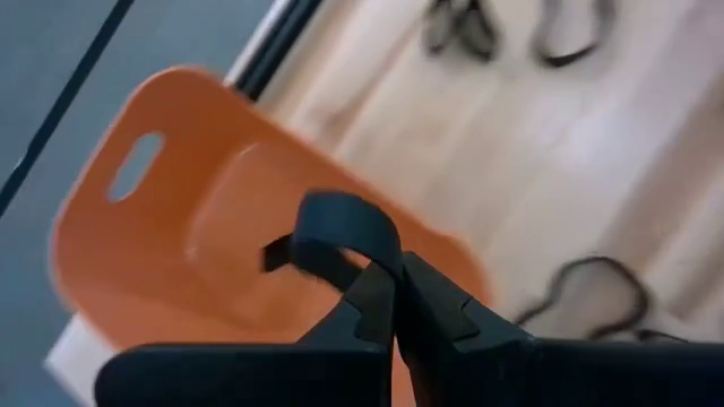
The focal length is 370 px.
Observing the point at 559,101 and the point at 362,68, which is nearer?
the point at 559,101

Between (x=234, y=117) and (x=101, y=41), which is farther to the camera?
(x=101, y=41)

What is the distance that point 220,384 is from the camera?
1.41 inches

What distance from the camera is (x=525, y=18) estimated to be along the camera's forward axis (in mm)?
311

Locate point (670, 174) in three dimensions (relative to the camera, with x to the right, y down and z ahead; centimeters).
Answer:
(23.6, -2.5, 28.0)

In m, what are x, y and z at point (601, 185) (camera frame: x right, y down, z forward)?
(0.189, -0.017, 0.290)

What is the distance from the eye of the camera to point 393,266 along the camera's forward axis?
0.092 meters

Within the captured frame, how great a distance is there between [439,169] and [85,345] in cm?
41.1

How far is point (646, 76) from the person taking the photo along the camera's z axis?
288 millimetres

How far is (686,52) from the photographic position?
284 millimetres

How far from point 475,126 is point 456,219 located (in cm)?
8.2

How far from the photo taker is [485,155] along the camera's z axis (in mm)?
311

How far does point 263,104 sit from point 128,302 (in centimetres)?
20.7

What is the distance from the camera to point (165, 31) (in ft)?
4.557

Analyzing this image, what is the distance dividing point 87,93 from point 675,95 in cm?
183.1

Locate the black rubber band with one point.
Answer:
(338, 226)

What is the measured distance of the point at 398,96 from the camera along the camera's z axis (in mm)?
330
